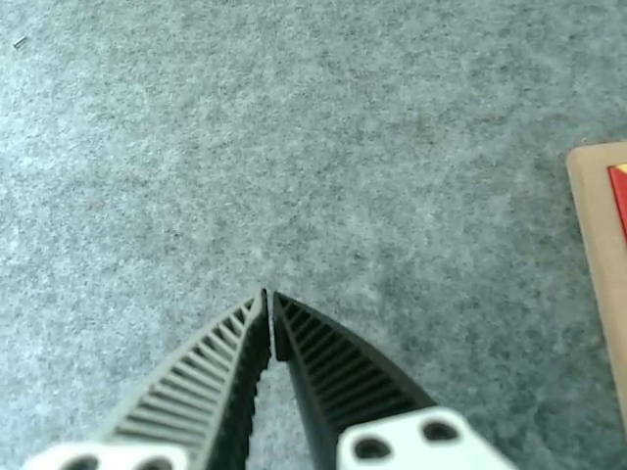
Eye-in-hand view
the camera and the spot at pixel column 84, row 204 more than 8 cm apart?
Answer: Yes
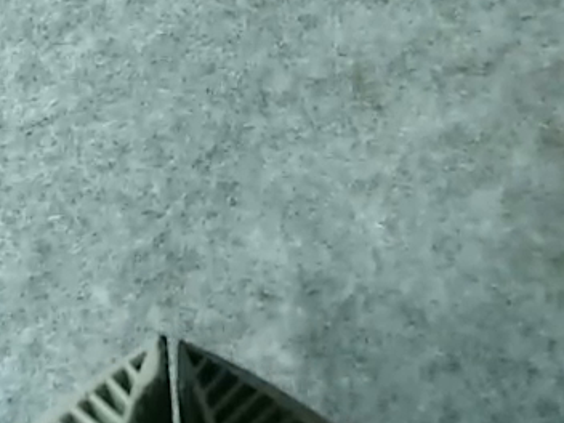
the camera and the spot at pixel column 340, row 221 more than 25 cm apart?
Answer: No
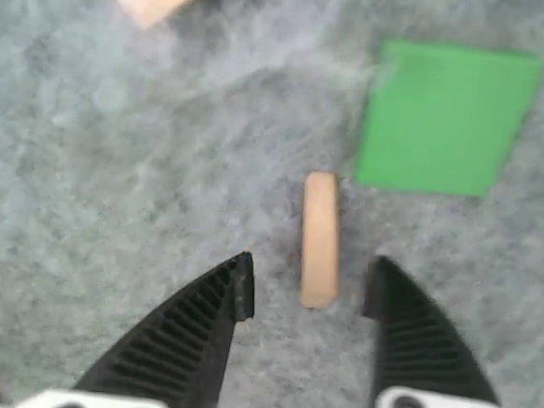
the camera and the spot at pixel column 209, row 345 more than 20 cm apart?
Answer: No
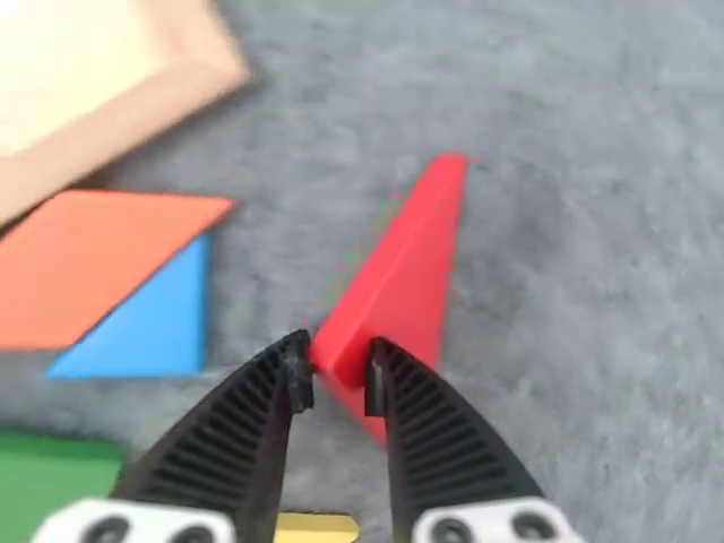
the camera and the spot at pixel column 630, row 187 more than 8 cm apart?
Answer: Yes
